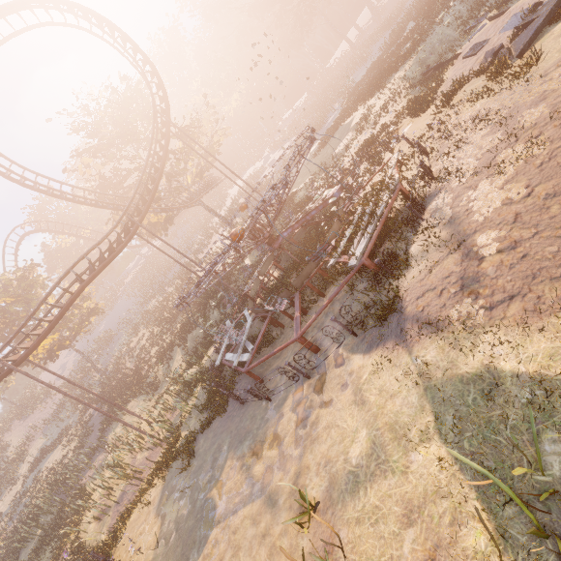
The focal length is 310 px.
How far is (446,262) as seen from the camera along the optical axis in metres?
7.31

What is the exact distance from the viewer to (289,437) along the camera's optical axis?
8.65m

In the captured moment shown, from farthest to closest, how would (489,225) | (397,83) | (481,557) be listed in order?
(397,83) → (489,225) → (481,557)

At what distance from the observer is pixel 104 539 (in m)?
14.5

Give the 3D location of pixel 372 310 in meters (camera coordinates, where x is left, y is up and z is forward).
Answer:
(-2.61, -0.82, 8.80)

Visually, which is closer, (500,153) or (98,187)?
(500,153)

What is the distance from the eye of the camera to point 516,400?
14.9 ft

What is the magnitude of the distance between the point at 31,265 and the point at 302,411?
120 feet

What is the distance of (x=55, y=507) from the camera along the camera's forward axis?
79.3 feet

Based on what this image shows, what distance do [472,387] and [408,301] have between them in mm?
2699

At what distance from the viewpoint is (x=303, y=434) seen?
8.26 metres

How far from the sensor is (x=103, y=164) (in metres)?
29.2

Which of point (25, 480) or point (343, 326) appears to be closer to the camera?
point (343, 326)

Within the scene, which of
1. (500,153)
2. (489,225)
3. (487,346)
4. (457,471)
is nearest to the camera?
(457,471)

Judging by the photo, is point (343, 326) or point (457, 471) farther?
point (343, 326)

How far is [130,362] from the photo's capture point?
3608 centimetres

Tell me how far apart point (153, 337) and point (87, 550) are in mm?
21313

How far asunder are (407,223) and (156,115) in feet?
72.5

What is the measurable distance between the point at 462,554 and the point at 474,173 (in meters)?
8.32

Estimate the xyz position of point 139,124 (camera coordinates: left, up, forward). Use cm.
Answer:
(1552, 1728, 3351)

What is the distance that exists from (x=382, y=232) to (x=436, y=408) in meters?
6.71

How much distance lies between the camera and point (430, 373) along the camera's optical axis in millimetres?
5904

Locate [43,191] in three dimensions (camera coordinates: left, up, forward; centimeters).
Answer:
(1864, 707, 2405)
